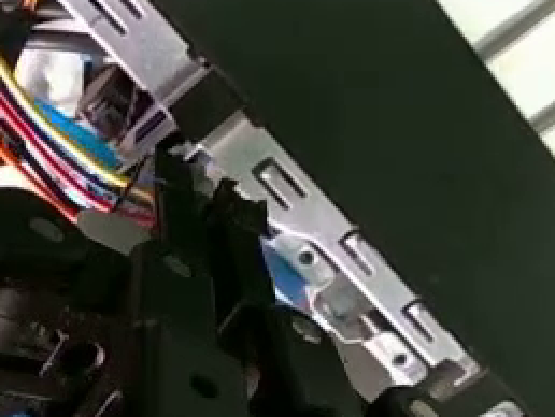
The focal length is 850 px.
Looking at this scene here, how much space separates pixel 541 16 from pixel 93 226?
0.891 feet

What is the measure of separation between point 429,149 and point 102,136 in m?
0.167

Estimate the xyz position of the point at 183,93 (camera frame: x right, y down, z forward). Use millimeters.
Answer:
(-18, -22, 165)

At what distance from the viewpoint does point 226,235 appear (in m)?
0.150

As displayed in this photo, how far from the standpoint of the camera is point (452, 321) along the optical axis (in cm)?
18.9

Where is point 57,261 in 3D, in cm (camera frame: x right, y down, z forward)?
(-2.8, 0.7, 10.5)

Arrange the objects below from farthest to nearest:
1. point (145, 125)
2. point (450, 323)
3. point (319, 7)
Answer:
1. point (145, 125)
2. point (450, 323)
3. point (319, 7)

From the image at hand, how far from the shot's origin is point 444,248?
181mm

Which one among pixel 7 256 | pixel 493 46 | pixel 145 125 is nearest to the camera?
pixel 7 256

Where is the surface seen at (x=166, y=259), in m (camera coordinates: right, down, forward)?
(-0.016, 0.007, 0.123)

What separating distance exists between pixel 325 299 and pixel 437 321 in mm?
26

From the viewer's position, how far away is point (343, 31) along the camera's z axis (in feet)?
0.520

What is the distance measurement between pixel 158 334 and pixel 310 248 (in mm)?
99

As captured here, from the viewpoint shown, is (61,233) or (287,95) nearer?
(61,233)

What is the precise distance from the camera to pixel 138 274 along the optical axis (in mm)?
116

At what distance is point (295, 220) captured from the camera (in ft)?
0.587

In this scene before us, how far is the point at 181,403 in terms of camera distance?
86 millimetres

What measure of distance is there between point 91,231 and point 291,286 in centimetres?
7.7

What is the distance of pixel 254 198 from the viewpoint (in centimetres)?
17.6

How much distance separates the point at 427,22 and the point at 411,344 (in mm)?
81

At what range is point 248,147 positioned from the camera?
0.559 feet

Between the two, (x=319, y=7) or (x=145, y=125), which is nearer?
(x=319, y=7)

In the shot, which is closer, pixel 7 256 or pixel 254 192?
pixel 7 256
